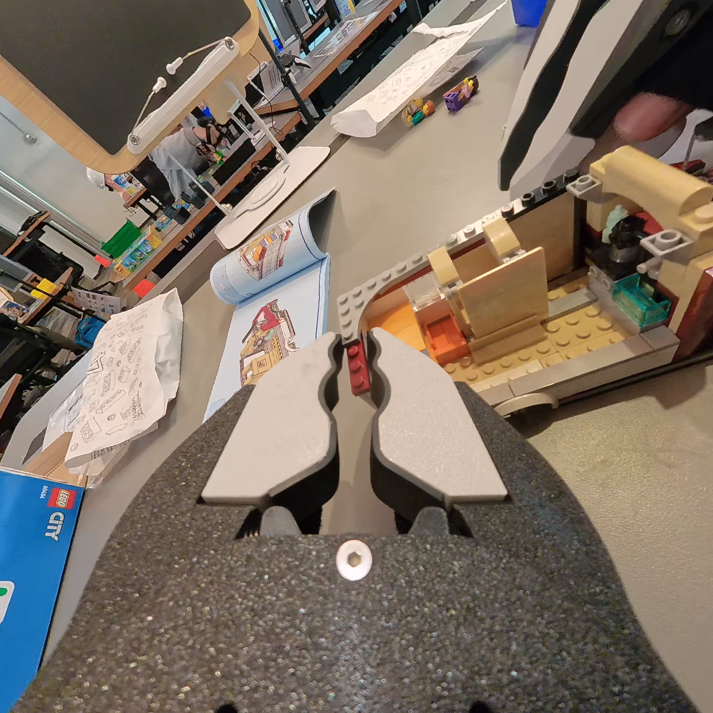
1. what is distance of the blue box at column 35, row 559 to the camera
0.248 m
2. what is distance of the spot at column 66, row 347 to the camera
3.322 m
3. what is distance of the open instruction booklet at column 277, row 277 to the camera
0.308 m
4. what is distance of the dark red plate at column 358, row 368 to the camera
0.124 m
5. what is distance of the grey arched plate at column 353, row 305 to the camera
0.144 m
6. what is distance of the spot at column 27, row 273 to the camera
2.726 m
